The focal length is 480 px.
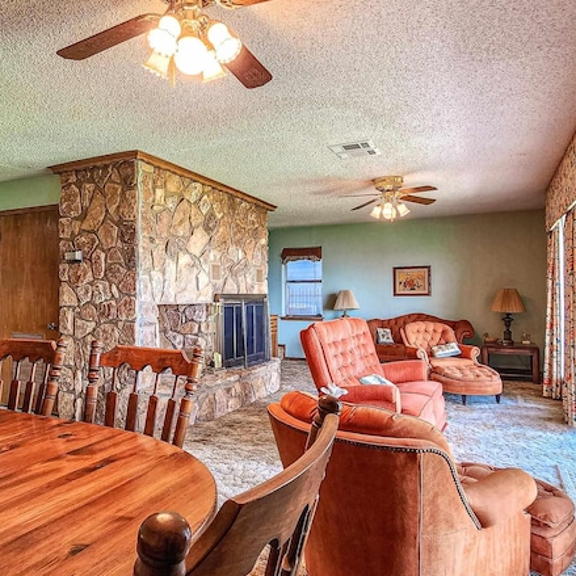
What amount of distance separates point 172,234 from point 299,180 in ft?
5.11

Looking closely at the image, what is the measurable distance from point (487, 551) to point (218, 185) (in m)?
4.52

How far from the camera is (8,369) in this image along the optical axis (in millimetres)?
4992

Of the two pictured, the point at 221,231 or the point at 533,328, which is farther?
the point at 533,328

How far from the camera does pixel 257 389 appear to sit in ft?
19.0

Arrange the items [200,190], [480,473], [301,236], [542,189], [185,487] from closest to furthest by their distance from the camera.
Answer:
[185,487] → [480,473] → [200,190] → [542,189] → [301,236]

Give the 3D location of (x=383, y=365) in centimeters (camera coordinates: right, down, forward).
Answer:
(93, 77, 484)

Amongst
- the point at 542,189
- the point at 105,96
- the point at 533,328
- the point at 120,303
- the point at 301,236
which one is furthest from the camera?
the point at 301,236

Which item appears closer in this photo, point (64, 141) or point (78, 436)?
point (78, 436)

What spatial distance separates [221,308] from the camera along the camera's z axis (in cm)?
531

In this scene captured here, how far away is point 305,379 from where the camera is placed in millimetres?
7051

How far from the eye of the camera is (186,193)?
4939 millimetres

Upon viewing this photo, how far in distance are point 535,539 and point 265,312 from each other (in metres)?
4.68

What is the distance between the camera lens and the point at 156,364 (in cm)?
187

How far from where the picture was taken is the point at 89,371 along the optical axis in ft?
6.05

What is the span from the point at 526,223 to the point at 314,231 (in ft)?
11.2

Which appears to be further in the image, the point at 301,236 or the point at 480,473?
the point at 301,236

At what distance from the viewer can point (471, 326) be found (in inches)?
302

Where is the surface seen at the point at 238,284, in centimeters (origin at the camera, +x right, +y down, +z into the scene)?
(-62, -5, 589)

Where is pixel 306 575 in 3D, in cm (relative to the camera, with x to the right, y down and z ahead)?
(7, 117, 197)

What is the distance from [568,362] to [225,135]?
3.91m

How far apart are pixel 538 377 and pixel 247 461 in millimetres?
5086

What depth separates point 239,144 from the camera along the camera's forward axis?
404cm
